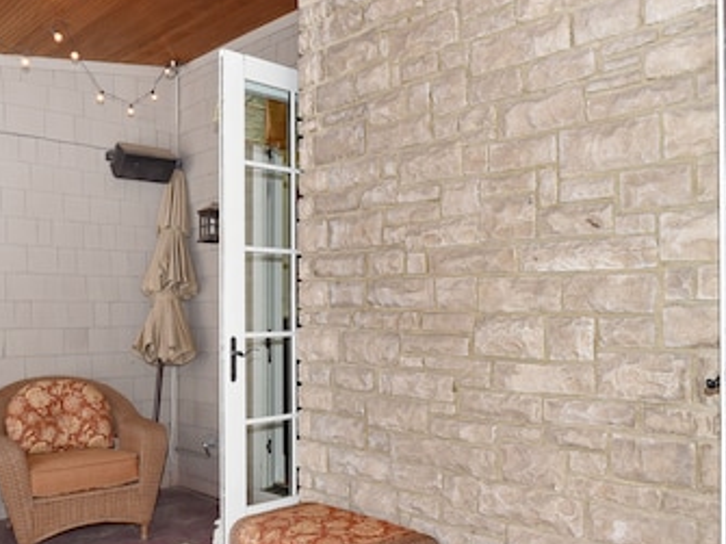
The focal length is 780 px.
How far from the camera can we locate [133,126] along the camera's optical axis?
18.9ft

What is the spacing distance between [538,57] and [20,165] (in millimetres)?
3776

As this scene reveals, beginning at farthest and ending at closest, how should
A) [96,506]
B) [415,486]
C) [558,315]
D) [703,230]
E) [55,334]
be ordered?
[55,334], [96,506], [415,486], [558,315], [703,230]

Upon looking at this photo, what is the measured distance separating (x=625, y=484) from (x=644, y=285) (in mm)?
650

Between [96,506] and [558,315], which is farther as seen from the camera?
[96,506]

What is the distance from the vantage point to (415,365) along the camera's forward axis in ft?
10.6

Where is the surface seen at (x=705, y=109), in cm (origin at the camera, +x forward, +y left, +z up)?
(232, -104, 49)

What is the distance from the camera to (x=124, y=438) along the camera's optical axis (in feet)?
15.6

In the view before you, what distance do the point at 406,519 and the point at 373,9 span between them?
2232mm

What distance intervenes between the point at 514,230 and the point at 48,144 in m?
3.74

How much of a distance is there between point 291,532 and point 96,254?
3.21m

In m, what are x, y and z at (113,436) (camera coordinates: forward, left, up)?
(4.95, 1.56, -1.04)

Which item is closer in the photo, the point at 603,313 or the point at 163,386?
the point at 603,313

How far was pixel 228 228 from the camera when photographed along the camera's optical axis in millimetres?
3845

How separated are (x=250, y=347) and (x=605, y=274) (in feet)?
6.40

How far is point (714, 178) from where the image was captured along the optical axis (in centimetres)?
229

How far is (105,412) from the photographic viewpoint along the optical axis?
16.1 feet

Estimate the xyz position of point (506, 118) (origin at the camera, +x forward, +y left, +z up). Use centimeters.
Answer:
(292, -54, 58)

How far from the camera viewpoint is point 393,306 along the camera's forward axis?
335 centimetres

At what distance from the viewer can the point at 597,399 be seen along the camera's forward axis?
2.57 meters

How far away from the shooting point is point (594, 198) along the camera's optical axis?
8.56ft

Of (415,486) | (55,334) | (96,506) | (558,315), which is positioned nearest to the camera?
(558,315)

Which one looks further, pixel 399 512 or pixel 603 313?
pixel 399 512
